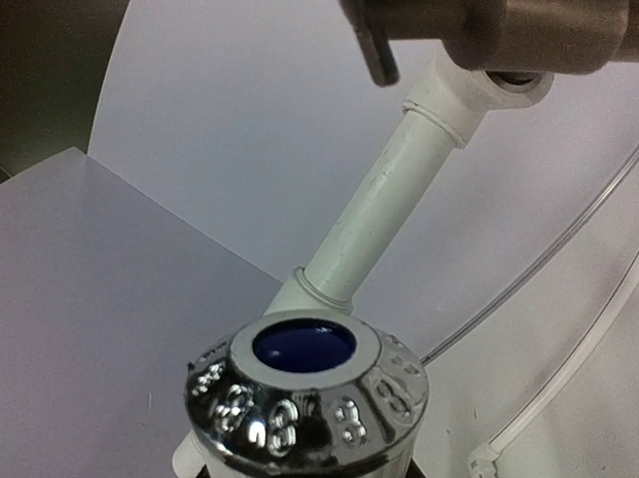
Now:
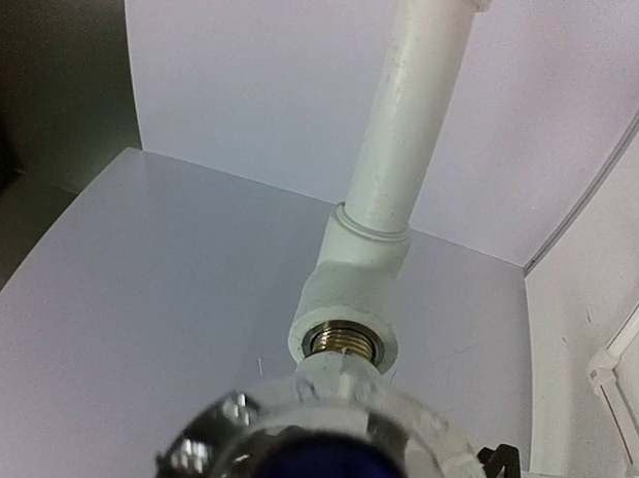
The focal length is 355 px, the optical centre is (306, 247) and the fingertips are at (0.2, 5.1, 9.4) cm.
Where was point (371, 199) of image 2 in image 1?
[331, 271]
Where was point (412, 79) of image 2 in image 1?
[390, 187]
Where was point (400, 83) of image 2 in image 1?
[381, 188]
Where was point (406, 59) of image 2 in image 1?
[392, 170]
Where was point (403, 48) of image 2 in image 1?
[392, 162]
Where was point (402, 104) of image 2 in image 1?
[377, 204]
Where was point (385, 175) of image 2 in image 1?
[348, 254]
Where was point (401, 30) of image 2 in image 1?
[395, 147]
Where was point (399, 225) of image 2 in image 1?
[346, 296]
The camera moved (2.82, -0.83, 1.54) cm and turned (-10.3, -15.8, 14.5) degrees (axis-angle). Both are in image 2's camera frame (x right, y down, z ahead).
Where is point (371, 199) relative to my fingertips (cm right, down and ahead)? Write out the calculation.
In image 1: (331, 271)
Lens distortion: small
Without the rotation = (331, 271) rotated by (10.3, 15.8, -14.5) degrees = (431, 186)
Shift in x = 431 - 371 = 60 px
Pixels from centre = 431 - 306 = 125 px
Depth = (focal length * move right - pixels from centre * move ahead) / shift = (355 * 2.82 - 125 * 1.54) / 60 = (1001.1 - 192.5) / 60 = 808.6 / 60 = 13.5 cm
Right of the camera = (x - centre x) * depth / focal length = (371 - 306) * 13.5 / 355 = 2.5 cm
Down from the camera = (y - centre y) * depth / focal length = (199 - 247) * 13.5 / 355 = -1.8 cm
From the fingertips = (right, down, depth) - fingertips = (2.5, -1.8, 13.5) - (0.2, 5.1, 9.4) = (2.3, -6.9, 4.1) cm
Would closing now pinch that exact spot? no
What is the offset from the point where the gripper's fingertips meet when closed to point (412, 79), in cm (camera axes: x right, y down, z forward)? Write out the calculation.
In image 1: (390, 187)
Lens distortion: too large to triangulate
Estimated depth: about 11.2 cm
Right of the camera: about 3.7 cm
Down from the camera: about -5.9 cm
From the fingertips = (right, down, depth) - fingertips = (3.7, -5.9, 11.2) - (0.2, 5.1, 9.4) = (3.5, -11.0, 1.8) cm
Would closing now pinch that exact spot? no
